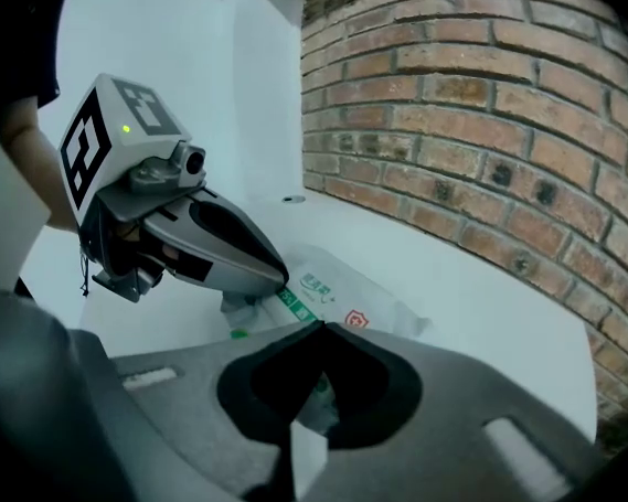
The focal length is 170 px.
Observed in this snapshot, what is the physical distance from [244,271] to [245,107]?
0.486 metres

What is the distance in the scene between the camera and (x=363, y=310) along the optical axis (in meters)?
0.125

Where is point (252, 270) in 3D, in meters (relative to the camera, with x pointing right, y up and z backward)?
(-0.043, -0.014, -0.112)

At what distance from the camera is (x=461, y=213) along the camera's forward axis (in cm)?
23.0

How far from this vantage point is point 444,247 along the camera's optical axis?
26.7 centimetres

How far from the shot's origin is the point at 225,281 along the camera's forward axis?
0.108 meters

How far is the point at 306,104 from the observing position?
0.390 metres

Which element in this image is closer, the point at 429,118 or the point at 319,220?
the point at 429,118

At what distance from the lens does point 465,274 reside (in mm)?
212

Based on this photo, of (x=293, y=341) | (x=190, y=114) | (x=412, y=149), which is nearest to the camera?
(x=293, y=341)

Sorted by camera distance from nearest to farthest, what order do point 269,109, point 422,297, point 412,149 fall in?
1. point 422,297
2. point 412,149
3. point 269,109

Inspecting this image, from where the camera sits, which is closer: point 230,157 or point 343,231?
point 343,231

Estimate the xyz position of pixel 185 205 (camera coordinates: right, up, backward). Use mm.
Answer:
(-97, 33, -106)

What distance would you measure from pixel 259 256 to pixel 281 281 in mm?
27

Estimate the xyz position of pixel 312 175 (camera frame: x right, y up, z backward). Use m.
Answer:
(-0.005, 0.240, -0.502)

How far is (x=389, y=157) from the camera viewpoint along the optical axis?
0.966 feet

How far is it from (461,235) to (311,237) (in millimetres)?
284

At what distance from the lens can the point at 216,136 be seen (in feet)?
1.162

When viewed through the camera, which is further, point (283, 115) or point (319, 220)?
point (283, 115)

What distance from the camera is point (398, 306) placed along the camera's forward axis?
0.127 meters

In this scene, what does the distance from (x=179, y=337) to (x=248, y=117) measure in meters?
0.512

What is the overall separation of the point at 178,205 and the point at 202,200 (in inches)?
1.01

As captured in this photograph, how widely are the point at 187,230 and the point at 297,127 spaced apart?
1.672ft
